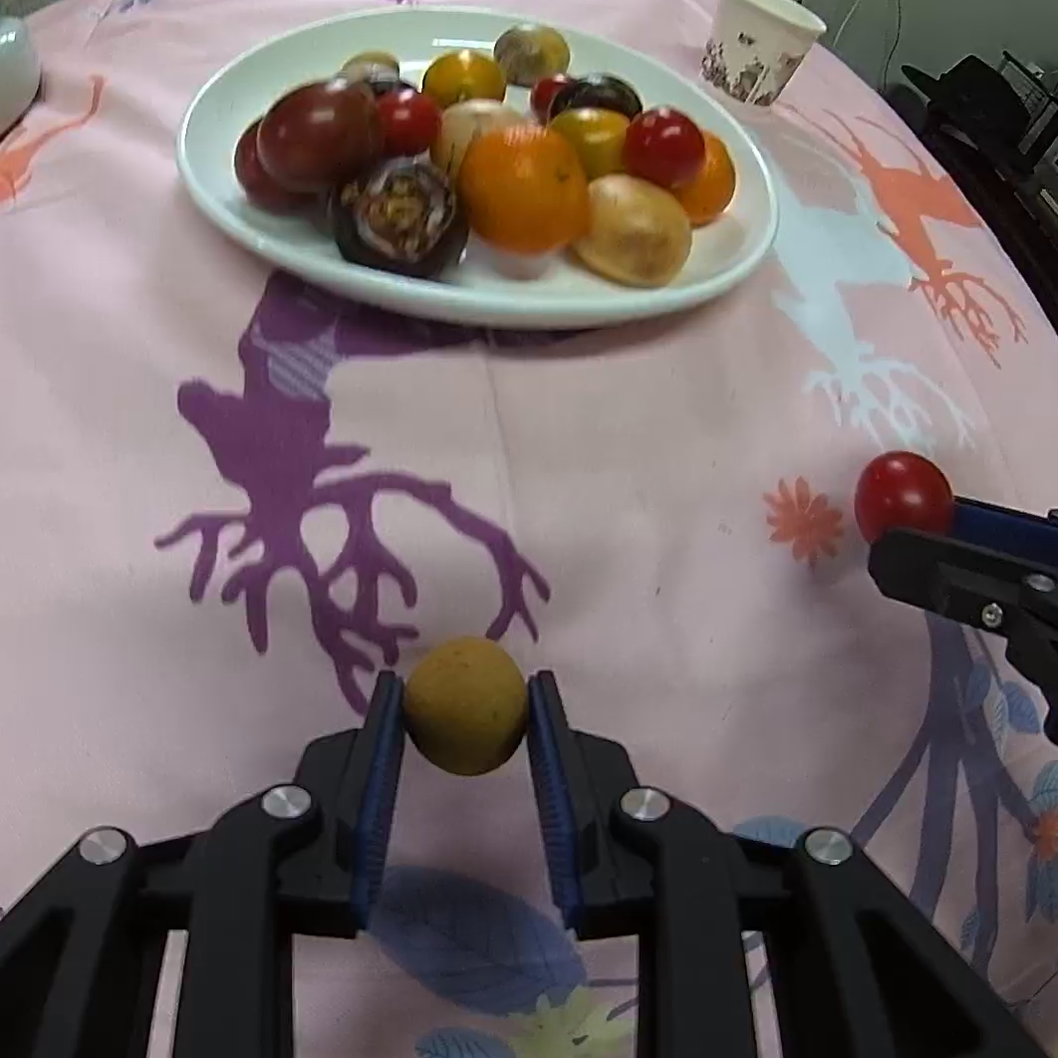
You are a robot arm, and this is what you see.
[request] If both were the same real size, which would look smaller in the photo: the small round yellow-brown fruit located at (464, 701) or the paper cup located at (752, 45)?
(A) the small round yellow-brown fruit
(B) the paper cup
[reply] B
[request] Which way would a fan aimed from the tomato located at (902, 490) at the round tan fruit located at (637, 243) push the air, right or left as seen by the camera?
(A) left
(B) right
[reply] A
[request] To move the paper cup located at (752, 45) onto the spot of the small round yellow-brown fruit located at (464, 701) by the shortest path, which way does it go in the image, left or right?
(A) left
(B) right
[reply] A
[request] Which way in the image would the round tan fruit located at (637, 243) need to slide to cover the tomato located at (902, 490), left or right?
(A) right
(B) left
[reply] A
[request] If you scatter-plot the objects' pixel coordinates on matplotlib's default y-up axes without inverting them, which of the tomato located at (902, 490) or the paper cup located at (752, 45) is plotted higher?
(A) the paper cup
(B) the tomato
[reply] B
[request] If a person has spotted the paper cup located at (752, 45), is looking leftward in the picture the right advice for finding the small round yellow-brown fruit located at (464, 701)?
(A) no
(B) yes
[reply] B
